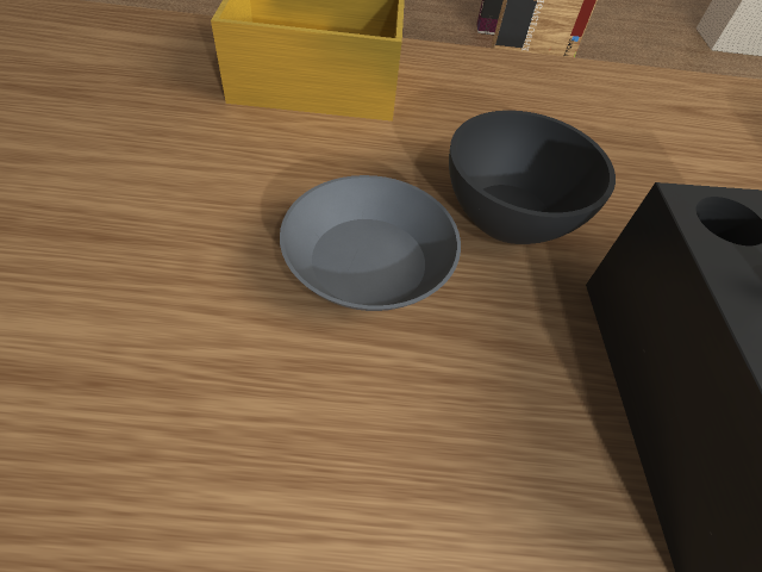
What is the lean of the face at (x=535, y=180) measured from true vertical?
roughly 38°
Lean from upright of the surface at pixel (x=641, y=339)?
roughly 0°
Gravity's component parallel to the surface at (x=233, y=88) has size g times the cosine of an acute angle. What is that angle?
roughly 0°
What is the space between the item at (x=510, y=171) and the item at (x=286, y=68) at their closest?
roughly 2.8 inches
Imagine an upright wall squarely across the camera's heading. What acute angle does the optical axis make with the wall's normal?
roughly 52°
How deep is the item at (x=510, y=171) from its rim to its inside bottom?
roughly 1.6 inches
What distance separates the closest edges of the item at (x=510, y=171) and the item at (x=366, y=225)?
roughly 0.4 inches
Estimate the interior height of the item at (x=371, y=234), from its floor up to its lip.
roughly 0.8 inches
